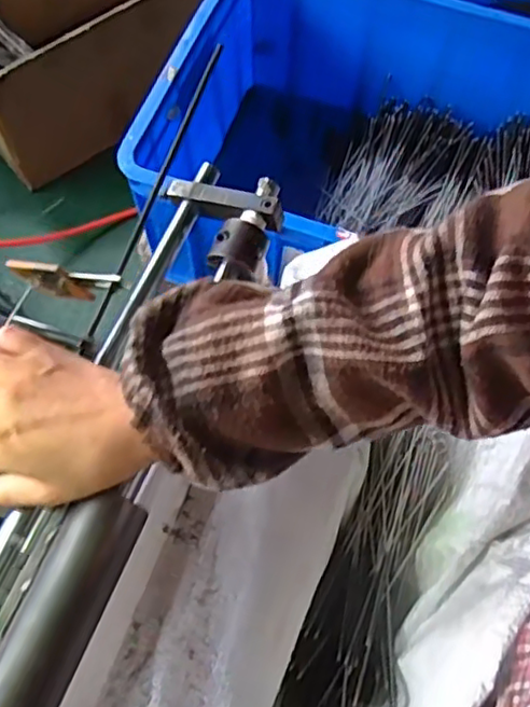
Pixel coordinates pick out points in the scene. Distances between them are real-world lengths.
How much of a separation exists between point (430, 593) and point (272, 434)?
219 millimetres

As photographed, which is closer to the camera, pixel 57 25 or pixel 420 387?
pixel 420 387

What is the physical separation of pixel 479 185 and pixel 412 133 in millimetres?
127

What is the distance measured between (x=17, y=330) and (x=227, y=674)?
268mm

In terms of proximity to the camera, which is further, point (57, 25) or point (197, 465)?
point (57, 25)

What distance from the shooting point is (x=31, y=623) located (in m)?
0.387

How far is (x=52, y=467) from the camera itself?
39.2 centimetres

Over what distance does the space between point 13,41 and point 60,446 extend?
111.5cm

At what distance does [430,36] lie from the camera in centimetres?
90.7

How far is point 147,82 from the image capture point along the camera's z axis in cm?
131.5

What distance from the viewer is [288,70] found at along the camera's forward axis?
3.346 feet

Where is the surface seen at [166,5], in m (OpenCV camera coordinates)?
(-0.178, -0.634, 1.223)

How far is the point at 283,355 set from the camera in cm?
36.9

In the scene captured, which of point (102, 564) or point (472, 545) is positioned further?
point (472, 545)

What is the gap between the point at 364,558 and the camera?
54.3 centimetres

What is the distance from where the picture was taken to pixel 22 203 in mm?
1380

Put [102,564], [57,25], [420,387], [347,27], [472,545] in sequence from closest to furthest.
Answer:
[420,387]
[102,564]
[472,545]
[347,27]
[57,25]

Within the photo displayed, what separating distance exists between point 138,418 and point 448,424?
0.170 meters

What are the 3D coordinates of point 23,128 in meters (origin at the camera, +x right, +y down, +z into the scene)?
(-0.447, -0.419, 1.273)

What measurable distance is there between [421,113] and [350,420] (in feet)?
2.366

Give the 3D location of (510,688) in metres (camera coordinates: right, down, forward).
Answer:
(0.141, 0.191, 0.398)

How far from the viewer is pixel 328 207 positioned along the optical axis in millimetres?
961

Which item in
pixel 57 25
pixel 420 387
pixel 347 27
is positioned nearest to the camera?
pixel 420 387
